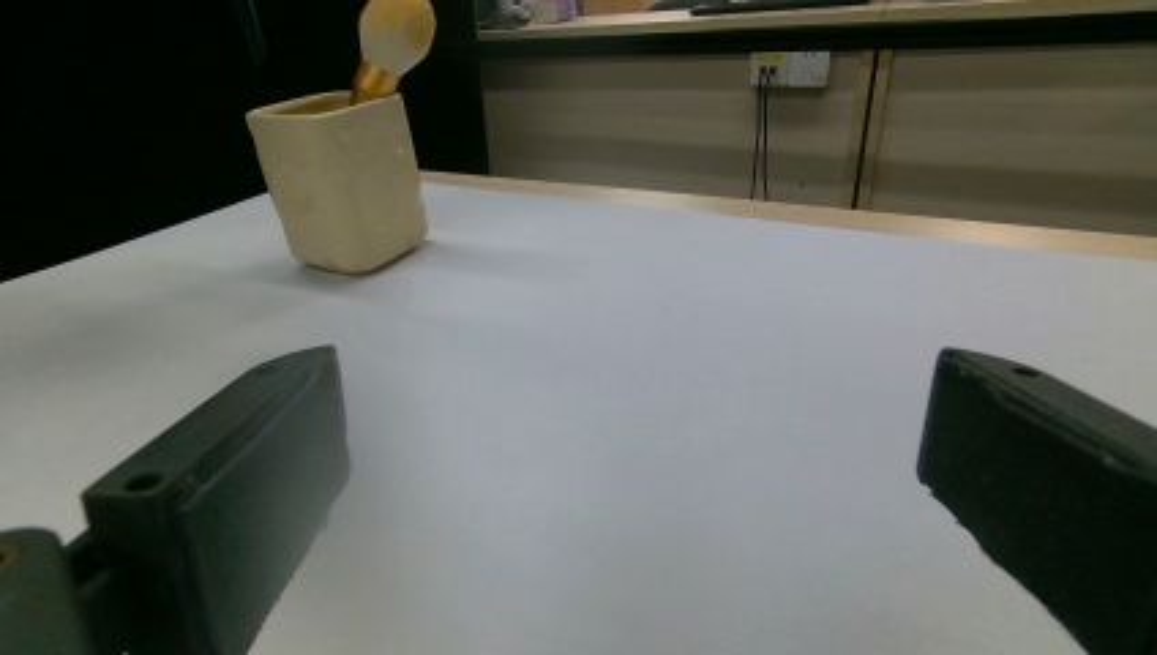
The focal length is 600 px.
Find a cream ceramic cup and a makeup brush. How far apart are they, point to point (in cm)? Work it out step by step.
Cream ceramic cup: pixel (334, 148), depth: about 36.1 cm
Makeup brush: pixel (402, 34), depth: about 37.0 cm
Offset in the image plane: about 8.4 cm
Depth offset = 37.0 - 36.1 = 0.9 cm
Distance = sqrt(offset in the image plane^2 + depth offset^2) = sqrt(8.4^2 + 0.9^2) = 8.4 cm
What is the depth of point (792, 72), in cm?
133.6
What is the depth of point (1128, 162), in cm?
117.4
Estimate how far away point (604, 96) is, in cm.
157.5
